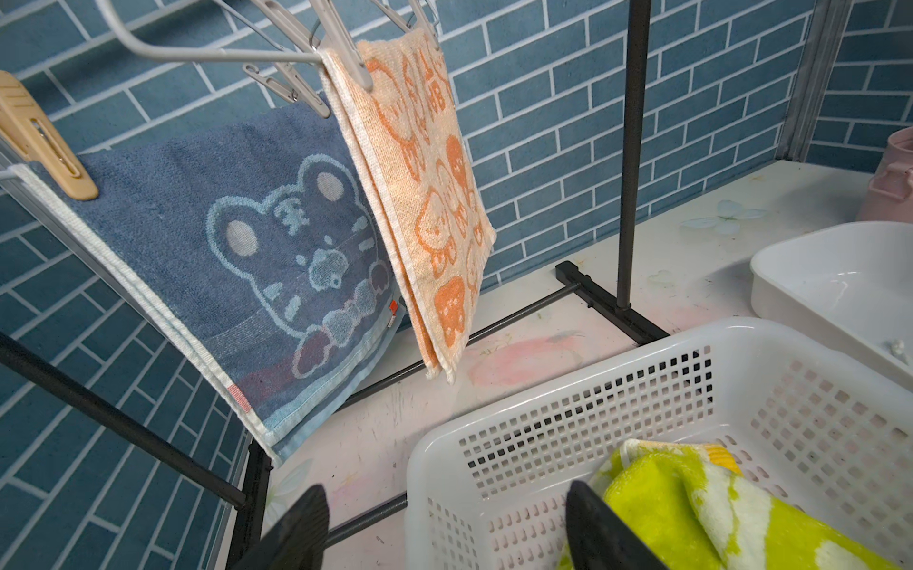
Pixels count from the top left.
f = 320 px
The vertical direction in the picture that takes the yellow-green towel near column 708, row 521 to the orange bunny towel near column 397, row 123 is up.
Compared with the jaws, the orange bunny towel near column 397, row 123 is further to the left in the image.
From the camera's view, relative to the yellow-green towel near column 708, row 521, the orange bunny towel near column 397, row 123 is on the left.
